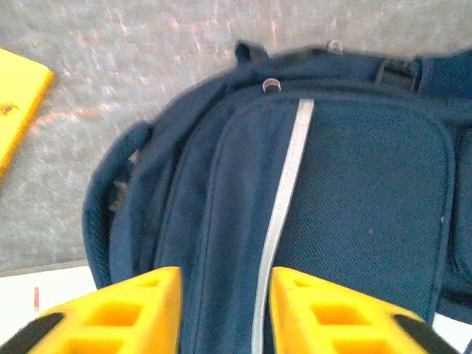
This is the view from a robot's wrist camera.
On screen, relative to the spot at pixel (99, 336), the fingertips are higher.
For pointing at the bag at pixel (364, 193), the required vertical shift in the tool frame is down.
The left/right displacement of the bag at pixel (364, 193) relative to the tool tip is 8.8cm to the right.
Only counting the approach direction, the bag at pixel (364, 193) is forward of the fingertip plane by 9.9cm.
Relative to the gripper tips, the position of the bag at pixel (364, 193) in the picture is higher.
